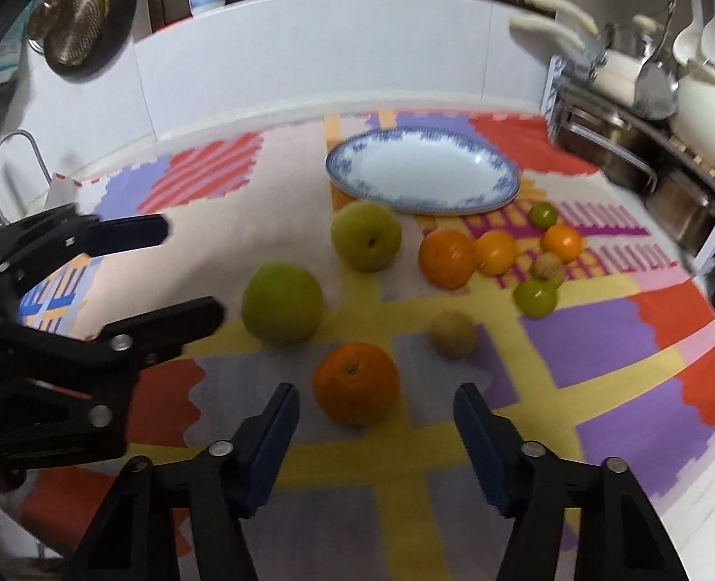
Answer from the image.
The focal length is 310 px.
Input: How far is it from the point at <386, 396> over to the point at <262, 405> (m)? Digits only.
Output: 0.074
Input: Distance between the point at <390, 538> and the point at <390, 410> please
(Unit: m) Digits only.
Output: 0.069
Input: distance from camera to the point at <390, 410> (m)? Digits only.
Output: 0.154
